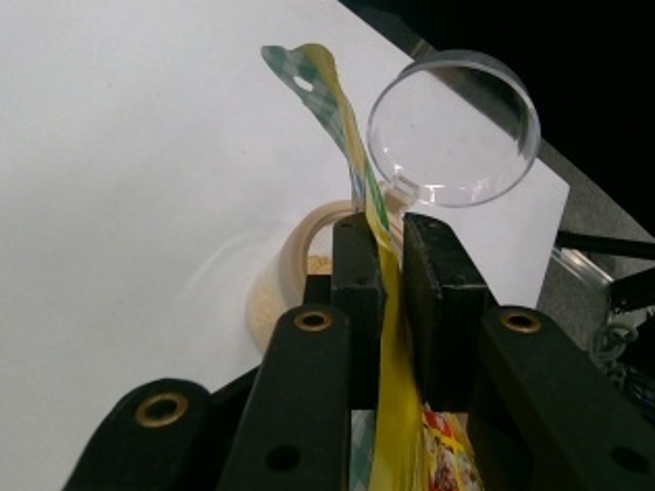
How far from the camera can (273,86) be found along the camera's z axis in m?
0.37

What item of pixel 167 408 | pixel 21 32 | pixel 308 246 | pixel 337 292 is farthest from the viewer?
pixel 21 32

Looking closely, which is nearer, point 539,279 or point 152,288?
point 152,288

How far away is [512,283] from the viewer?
1.275ft

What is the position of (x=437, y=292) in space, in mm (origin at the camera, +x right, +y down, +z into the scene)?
(20, 8, 79)

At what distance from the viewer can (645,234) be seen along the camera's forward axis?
5.016ft

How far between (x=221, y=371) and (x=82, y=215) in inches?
5.04

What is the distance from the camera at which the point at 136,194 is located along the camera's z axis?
11.65 inches

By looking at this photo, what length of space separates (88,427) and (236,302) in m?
0.10

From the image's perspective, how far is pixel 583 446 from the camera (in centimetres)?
4.9

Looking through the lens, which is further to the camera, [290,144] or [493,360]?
[290,144]

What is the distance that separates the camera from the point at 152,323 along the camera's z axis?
270mm

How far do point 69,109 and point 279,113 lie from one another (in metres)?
0.15

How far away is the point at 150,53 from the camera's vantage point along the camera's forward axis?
1.118 ft

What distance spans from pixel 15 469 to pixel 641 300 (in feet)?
5.27

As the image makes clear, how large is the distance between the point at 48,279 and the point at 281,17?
293 millimetres

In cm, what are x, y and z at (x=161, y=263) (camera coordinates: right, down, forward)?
(-10.4, 1.1, 28.5)

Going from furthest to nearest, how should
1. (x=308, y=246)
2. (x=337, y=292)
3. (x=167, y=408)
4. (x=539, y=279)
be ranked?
(x=539, y=279), (x=308, y=246), (x=337, y=292), (x=167, y=408)

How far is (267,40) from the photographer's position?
0.39 metres

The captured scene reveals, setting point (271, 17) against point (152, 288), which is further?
point (271, 17)

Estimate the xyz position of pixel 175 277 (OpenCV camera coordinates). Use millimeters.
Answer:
(-95, 20, 285)

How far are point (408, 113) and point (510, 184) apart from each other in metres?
0.06

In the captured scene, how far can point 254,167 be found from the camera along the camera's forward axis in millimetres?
337
